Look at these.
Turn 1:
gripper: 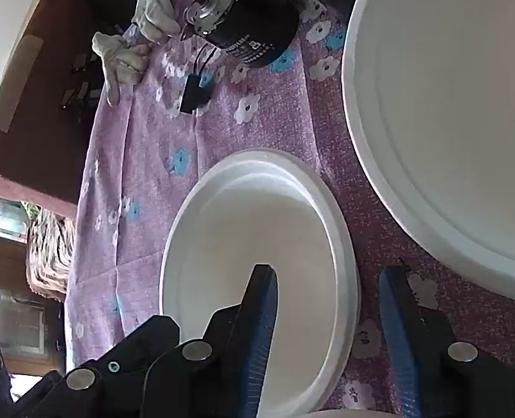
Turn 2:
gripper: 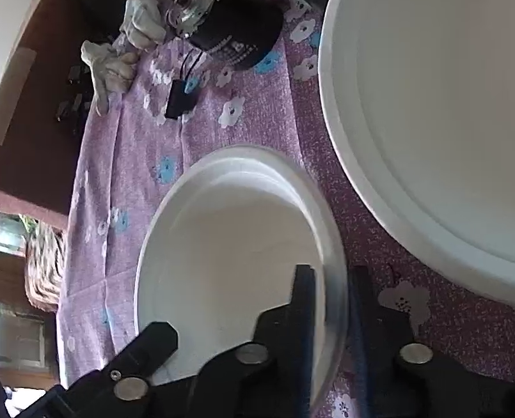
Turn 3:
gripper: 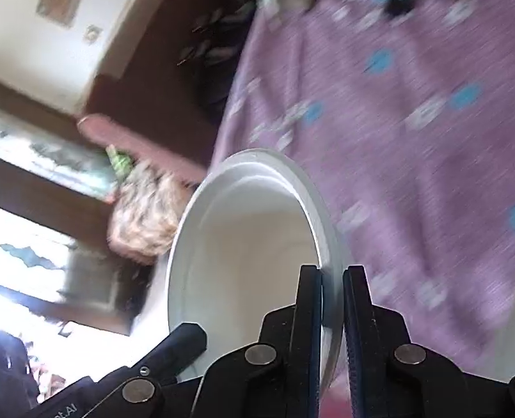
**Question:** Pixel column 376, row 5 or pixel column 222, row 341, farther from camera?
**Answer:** pixel column 376, row 5

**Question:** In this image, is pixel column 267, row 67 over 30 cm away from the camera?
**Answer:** yep

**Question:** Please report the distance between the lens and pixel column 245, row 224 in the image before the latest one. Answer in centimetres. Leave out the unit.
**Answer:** 19.7

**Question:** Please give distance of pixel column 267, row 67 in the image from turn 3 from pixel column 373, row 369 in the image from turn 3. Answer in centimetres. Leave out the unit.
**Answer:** 46.2

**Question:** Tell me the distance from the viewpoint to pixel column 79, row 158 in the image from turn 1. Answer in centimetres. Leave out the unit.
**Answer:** 134.0

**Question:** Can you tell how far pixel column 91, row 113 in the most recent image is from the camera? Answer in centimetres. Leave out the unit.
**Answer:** 122.0

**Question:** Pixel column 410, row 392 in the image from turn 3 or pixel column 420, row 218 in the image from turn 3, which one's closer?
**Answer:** pixel column 410, row 392 in the image from turn 3

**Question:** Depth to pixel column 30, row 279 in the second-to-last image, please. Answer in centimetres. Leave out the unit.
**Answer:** 233.7

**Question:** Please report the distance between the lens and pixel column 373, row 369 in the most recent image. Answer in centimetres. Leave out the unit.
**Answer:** 7.7

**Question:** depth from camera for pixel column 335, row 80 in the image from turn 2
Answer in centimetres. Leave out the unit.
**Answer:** 11.9

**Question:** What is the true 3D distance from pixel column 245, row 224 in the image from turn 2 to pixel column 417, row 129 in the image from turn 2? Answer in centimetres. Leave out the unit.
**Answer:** 10.3

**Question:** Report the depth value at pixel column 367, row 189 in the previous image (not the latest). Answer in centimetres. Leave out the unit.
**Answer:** 11.0

